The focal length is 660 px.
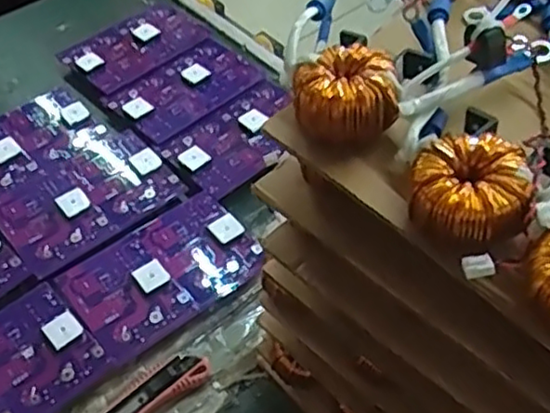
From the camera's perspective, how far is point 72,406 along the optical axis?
62.2 cm

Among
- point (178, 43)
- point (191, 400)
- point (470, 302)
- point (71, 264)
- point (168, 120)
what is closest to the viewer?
point (470, 302)

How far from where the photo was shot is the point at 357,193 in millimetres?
390

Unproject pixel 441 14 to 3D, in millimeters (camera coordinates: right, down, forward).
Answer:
(109, -126, 440)

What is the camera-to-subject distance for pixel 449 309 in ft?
1.32

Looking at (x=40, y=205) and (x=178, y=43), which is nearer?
(x=40, y=205)

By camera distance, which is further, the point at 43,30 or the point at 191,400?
the point at 43,30

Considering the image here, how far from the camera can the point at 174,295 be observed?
27.17 inches

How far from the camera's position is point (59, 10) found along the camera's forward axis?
1.05 m

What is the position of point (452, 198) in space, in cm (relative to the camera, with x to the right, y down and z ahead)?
(8.8, -0.4, 33.2)

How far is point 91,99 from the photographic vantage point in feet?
2.90

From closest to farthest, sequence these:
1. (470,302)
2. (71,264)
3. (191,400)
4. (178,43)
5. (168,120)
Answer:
(470,302)
(191,400)
(71,264)
(168,120)
(178,43)

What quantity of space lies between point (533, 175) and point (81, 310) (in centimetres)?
48.9

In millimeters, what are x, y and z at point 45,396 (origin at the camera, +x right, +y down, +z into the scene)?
(-215, 178, 615)

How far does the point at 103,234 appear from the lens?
2.425 feet

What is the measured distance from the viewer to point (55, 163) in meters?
0.81

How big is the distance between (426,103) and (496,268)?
10.5 centimetres

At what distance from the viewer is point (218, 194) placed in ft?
2.54

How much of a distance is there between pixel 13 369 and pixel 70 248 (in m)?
0.15

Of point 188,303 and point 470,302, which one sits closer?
point 470,302

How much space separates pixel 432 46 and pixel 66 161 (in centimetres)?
52.4

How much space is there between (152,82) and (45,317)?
1.239 feet

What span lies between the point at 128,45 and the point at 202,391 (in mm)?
534
